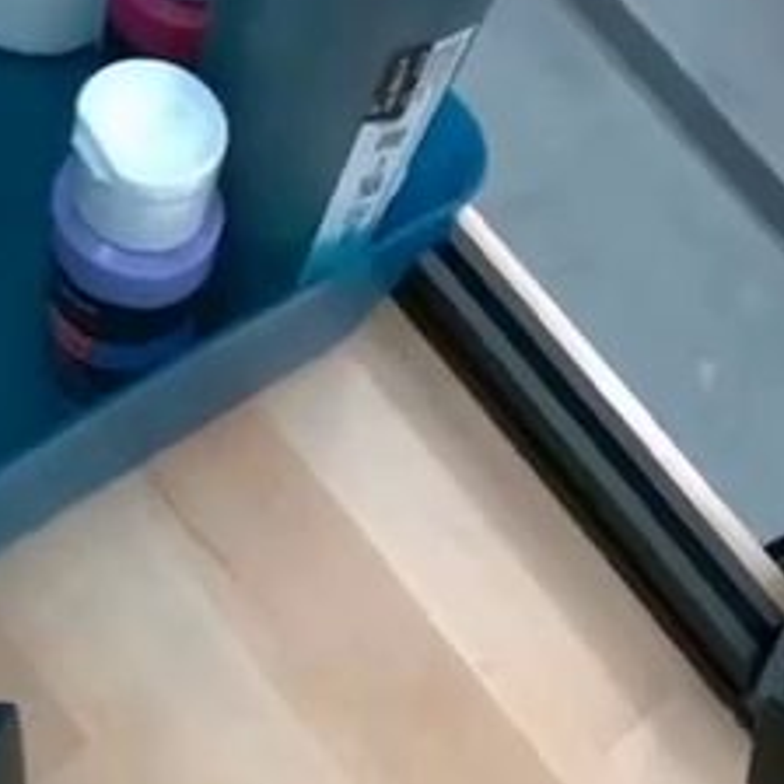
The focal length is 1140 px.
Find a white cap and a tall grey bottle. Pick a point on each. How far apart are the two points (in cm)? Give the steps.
White cap: at (148, 113), depth: about 20.0 cm
Tall grey bottle: at (341, 29), depth: about 18.9 cm
Offset across the image: about 3.5 cm
Depth offset = 20.0 - 18.9 = 1.1 cm
Total distance = sqrt(offset across the image^2 + depth offset^2) = sqrt(3.5^2 + 1.1^2) = 3.7 cm
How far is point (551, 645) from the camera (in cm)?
29.8
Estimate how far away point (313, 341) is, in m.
0.287
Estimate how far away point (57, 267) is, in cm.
23.0
